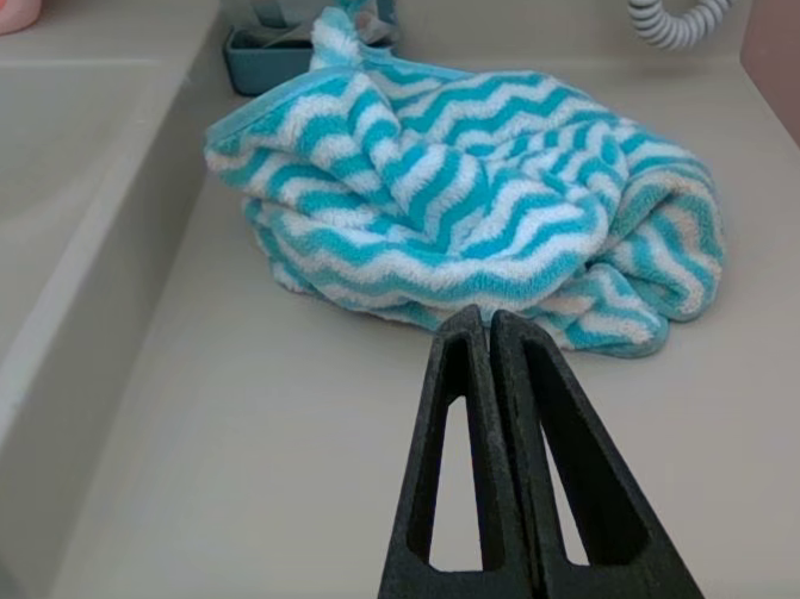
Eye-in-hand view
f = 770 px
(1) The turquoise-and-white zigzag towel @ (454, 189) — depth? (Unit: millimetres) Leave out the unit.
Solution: 309
